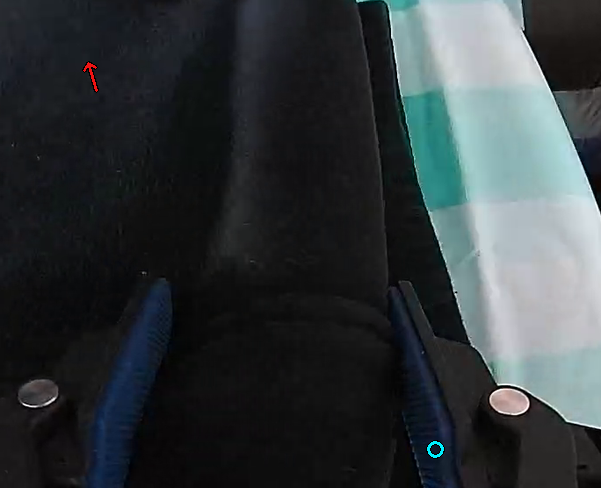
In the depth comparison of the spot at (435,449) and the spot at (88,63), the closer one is the spot at (435,449).
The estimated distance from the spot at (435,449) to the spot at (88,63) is 15 cm.
